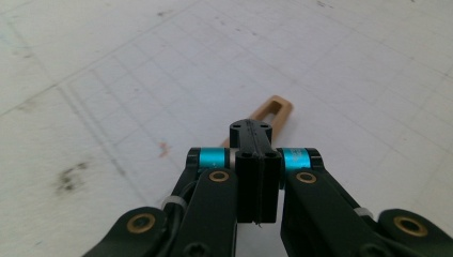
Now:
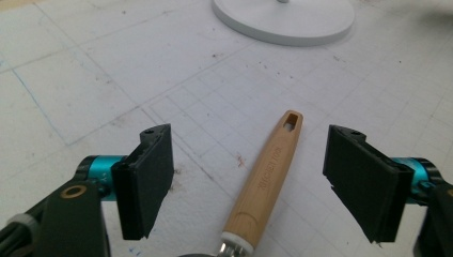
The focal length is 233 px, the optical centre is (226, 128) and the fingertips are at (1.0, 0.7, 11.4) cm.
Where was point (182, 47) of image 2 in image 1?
[123, 7]
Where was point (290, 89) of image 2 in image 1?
[249, 50]
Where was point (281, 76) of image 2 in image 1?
[241, 33]
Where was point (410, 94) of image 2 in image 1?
[420, 46]
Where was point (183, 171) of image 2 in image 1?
[90, 165]
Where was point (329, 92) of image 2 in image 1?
[302, 50]
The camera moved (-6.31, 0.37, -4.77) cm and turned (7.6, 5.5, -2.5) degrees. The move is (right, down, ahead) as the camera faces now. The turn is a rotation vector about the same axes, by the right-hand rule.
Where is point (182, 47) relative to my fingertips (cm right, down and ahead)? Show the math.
Same point in image 1: (123, 7)
Lens distortion: small
With the camera's turn undone = (123, 7) rotated by (-7.6, -5.5, 2.5) degrees = (107, 35)
Parallax in x = 107 - 182 = -75 px
Pixels from centre = 107 - 226 = -119 px
Depth = (focal length · move right - pixels from centre · move ahead) / parallax = (233 · (-6.31) - (-119) · (-4.77)) / (-75) = (-1470.23 - 567.63) / (-75) = -2037.86 / (-75) = 27.2 cm
Right of the camera = (x - centre x) · depth / focal length = (182 - 226) · 27.2 / 233 = -5.1 cm
Down from the camera = (y - centre y) · depth / focal length = (47 - 128) · 27.2 / 233 = -9.5 cm
From the fingertips = (right, down, depth) - fingertips = (-5.1, -9.5, 27.2) - (1.0, 0.7, 11.4) = (-6.1, -10.2, 15.8) cm
Would the fingertips close on that exact spot? no
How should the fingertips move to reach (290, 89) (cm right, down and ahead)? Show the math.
Same point in image 1: (249, 50)
Lens distortion: small
With the camera's turn undone = (249, 50) rotated by (-7.6, -5.5, 2.5) degrees = (229, 84)
Parallax in x = 229 - 290 = -61 px
Pixels from centre = 229 - 226 = 3 px
Depth = (focal length · move right - pixels from centre · move ahead) / parallax = (233 · (-6.31) - 3 · (-4.77)) / (-61) = (-1470.23 - (-14.31)) / (-61) = -1455.92 / (-61) = 23.9 cm
Right of the camera = (x - centre x) · depth / focal length = (290 - 226) · 23.9 / 233 = 6.6 cm
Down from the camera = (y - centre y) · depth / focal length = (89 - 128) · 23.9 / 233 = -4.0 cm
From the fingertips = (right, down, depth) - fingertips = (6.6, -4.0, 23.9) - (1.0, 0.7, 11.4) = (5.6, -4.7, 12.5) cm
Would the fingertips close on that exact spot? no
